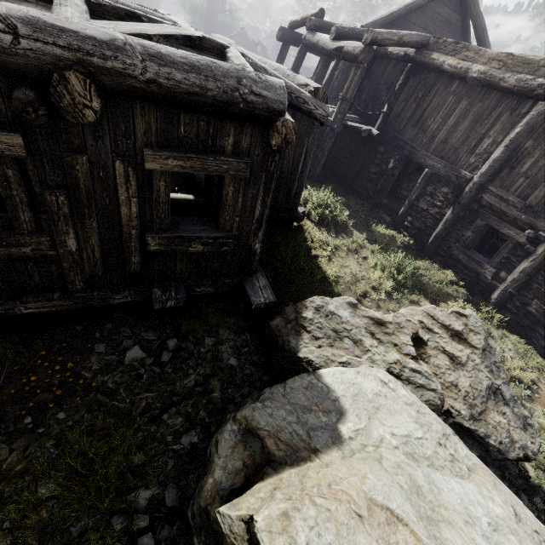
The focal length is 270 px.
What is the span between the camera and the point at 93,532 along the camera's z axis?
245cm

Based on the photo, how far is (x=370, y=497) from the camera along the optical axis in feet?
6.59

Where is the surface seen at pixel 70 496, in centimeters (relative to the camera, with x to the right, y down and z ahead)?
(-186, 207, 251)

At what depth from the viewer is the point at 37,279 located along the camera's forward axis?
3561 mm

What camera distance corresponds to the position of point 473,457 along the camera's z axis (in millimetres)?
2988

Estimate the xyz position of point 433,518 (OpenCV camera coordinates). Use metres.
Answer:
(1.22, 1.86, 2.07)

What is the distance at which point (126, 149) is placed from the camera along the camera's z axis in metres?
3.06

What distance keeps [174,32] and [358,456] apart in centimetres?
565

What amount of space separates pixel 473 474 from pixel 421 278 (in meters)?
5.85

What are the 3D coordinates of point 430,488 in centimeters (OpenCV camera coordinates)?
(135, 184, 232)

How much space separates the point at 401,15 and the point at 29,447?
18776mm

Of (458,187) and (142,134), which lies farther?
(458,187)

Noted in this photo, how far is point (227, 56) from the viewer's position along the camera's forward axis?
4484mm

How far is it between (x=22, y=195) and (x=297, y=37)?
15.6 meters

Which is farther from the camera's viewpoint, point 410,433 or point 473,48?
point 473,48

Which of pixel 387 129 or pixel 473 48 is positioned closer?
pixel 473 48

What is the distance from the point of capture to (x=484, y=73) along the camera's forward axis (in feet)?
25.6

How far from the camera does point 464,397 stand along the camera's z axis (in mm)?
3938

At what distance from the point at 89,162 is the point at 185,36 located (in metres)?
2.42

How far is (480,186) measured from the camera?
310 inches

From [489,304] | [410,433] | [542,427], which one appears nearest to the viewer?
[410,433]

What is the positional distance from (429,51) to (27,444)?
45.1 ft

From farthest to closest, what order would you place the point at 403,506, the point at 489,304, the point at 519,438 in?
the point at 489,304 > the point at 519,438 > the point at 403,506
